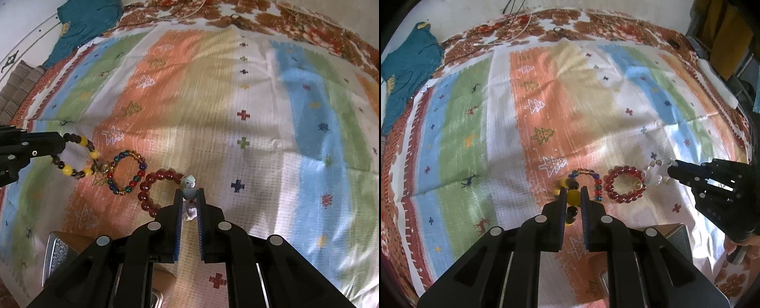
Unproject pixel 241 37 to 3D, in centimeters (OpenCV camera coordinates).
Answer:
(13.7, -30.8, 34.0)

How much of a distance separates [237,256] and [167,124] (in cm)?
19.9

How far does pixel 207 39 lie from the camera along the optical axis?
1.150ft

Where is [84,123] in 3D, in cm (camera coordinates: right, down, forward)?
(-19.2, -5.6, 25.6)

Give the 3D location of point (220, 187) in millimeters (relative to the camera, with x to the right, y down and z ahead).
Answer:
(36, 40, 192)

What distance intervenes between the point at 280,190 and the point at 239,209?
0.054 meters

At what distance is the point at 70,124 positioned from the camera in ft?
0.839

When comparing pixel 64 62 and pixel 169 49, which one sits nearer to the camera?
pixel 169 49

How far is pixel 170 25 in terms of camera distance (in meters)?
0.427

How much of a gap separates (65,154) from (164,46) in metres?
0.334

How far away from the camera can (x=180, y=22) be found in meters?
0.438

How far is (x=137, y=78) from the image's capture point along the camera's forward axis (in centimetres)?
30.3

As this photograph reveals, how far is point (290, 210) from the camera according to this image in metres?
0.162

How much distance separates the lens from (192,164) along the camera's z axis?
0.211 metres

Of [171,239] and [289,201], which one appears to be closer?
[171,239]

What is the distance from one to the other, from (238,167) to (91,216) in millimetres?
211

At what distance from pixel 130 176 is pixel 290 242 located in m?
0.223

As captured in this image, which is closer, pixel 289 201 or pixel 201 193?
pixel 201 193

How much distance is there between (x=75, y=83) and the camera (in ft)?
1.128

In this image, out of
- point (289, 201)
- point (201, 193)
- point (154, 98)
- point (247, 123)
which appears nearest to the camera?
point (201, 193)

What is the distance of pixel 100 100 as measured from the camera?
28.9cm

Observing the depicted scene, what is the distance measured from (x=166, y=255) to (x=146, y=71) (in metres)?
0.338

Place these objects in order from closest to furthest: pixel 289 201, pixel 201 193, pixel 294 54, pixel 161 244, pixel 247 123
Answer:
pixel 161 244
pixel 201 193
pixel 289 201
pixel 247 123
pixel 294 54
